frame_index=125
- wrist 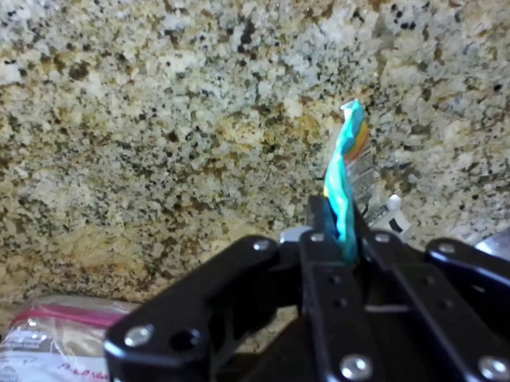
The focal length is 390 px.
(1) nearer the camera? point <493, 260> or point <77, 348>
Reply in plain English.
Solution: Of point <493, 260> and point <77, 348>, the one in front from the camera's view is point <493, 260>.
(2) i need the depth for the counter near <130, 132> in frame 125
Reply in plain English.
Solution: The distance from the camera to the counter near <130, 132> in frame 125 is 30.9cm.
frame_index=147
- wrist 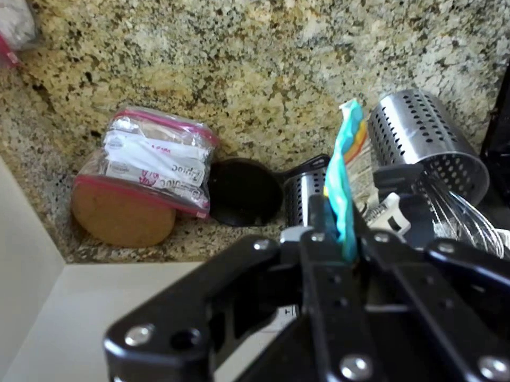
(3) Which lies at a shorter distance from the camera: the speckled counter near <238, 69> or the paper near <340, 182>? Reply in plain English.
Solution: From the camera's viewpoint, the closer of the speckled counter near <238, 69> and the paper near <340, 182> is the paper.
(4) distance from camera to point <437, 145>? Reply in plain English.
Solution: Point <437, 145> appears at a camera distance of 47.0cm.
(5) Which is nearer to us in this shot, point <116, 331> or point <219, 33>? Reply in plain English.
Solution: Looking at point <116, 331> and point <219, 33>, what sits nearer the lens is point <116, 331>.
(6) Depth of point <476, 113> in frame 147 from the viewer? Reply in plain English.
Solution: The camera is separated from point <476, 113> in frame 147 by 61.4cm.
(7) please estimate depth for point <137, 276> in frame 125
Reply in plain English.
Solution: Seen from the camera, point <137, 276> in frame 125 lies at a depth of 37.6cm.
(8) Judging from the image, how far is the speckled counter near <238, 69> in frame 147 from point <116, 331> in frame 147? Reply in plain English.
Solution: The 3D distance between the speckled counter near <238, 69> in frame 147 and point <116, 331> in frame 147 comes to 55.3cm.
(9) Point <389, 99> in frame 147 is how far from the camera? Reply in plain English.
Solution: From the lens, point <389, 99> in frame 147 is about 59.4cm away.
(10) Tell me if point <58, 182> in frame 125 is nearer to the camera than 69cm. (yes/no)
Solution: Yes.
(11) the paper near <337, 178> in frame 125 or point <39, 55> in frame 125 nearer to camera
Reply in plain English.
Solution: Checking the paper near <337, 178> in frame 125 against point <39, 55> in frame 125, the one with less depth is the paper near <337, 178> in frame 125.
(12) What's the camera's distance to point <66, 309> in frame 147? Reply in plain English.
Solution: Looking through the camera, point <66, 309> in frame 147 is about 68.0cm away.
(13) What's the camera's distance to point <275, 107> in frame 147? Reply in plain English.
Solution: Point <275, 107> in frame 147 has a depth from the camera of 63.0cm.
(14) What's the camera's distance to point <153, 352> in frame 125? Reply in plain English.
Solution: From where the picture was taken, point <153, 352> in frame 125 is about 8.0cm away.
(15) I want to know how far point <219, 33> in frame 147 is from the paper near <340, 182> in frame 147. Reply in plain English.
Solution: As the crow flies, point <219, 33> in frame 147 to the paper near <340, 182> in frame 147 is 47.7cm.
